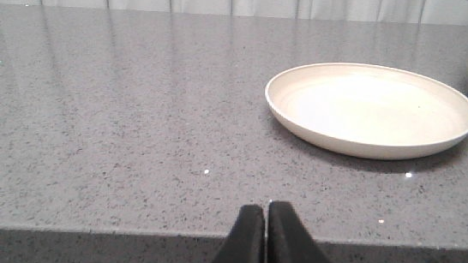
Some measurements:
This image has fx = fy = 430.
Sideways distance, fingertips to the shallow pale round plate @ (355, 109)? Right 9.9 centimeters
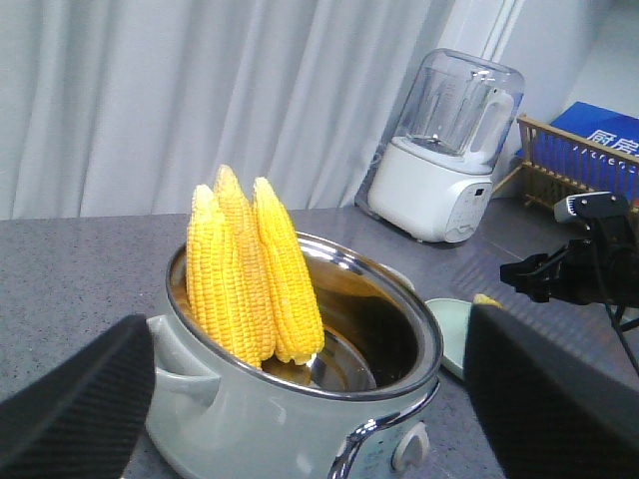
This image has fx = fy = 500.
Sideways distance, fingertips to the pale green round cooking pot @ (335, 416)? Right 2.1 centimeters
